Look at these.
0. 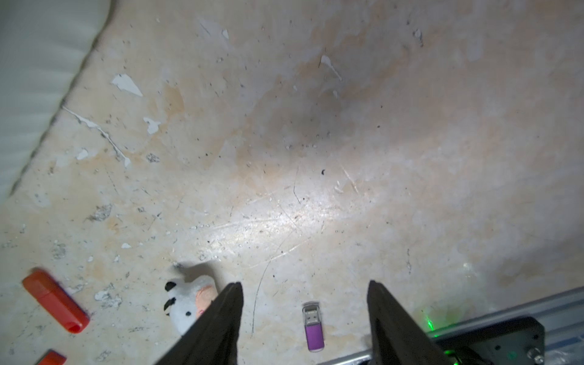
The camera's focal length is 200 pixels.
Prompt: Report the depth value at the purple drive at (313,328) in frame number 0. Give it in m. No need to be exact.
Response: The purple drive at (313,328) in frame number 0 sits about 0.20 m away.

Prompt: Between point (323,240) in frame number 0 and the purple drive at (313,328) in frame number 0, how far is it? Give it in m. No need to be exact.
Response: roughly 0.09 m

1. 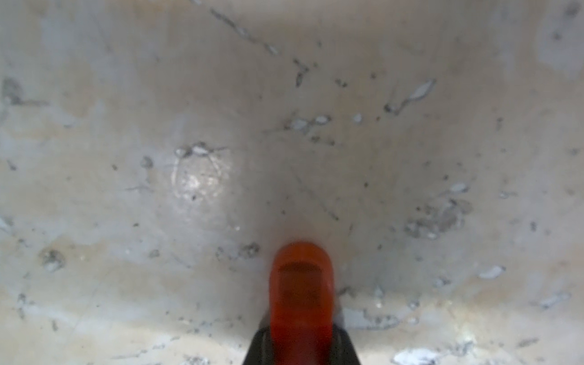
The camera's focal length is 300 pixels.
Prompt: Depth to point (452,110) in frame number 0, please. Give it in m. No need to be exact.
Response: It's roughly 0.16 m from the lens.

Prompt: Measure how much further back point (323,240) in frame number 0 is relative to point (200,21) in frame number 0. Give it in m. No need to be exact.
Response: Looks like 0.05 m.

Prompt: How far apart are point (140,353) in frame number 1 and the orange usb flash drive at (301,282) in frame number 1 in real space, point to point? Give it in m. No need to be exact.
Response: Straight line: 0.06 m.

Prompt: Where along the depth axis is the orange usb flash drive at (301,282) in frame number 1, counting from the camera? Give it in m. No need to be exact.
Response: I'd estimate 0.08 m.

